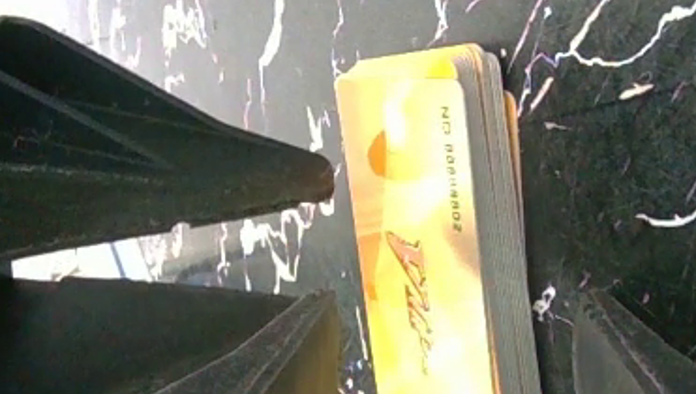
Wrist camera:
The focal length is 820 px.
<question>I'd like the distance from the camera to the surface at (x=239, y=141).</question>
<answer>About 18.8 cm from the camera.</answer>
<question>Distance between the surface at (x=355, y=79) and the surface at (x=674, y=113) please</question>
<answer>Around 8.4 cm.</answer>
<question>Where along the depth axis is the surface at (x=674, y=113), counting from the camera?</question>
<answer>Somewhere near 12.0 cm.</answer>
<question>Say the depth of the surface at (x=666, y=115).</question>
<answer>The camera is 12.1 cm from the surface at (x=666, y=115).</answer>
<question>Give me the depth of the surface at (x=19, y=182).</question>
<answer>Around 14.8 cm.</answer>
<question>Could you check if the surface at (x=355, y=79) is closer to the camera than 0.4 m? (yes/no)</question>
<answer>Yes</answer>
